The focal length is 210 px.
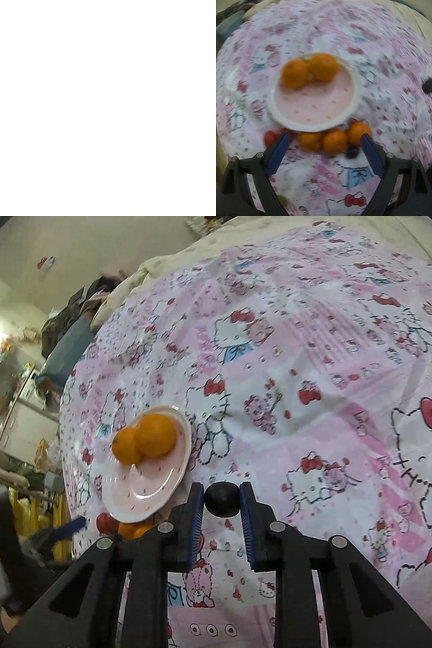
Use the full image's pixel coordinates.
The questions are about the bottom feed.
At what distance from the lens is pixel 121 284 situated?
744 millimetres

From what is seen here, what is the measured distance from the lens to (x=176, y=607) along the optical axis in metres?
0.178

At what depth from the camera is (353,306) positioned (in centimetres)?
21.0

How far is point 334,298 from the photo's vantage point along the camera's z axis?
0.229m

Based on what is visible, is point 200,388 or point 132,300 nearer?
point 200,388

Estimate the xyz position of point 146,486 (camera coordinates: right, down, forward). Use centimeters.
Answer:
(-10.8, 8.4, 30.0)

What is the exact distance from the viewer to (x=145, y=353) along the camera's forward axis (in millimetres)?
475

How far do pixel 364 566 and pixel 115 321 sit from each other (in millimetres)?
837

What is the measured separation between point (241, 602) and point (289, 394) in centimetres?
23.6

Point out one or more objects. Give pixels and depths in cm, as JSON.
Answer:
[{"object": "dark grape", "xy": [223, 498], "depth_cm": 11.1}]

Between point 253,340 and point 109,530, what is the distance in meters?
0.390

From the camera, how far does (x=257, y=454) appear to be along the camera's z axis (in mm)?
232

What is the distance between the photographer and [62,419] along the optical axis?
491 millimetres

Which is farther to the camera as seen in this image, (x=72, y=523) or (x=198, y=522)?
(x=72, y=523)

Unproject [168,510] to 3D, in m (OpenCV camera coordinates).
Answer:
(-0.065, 0.107, 0.259)

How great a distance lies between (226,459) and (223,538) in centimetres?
9.3

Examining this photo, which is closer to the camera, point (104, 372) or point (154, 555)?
point (154, 555)

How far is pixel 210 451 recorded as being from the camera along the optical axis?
0.849 ft
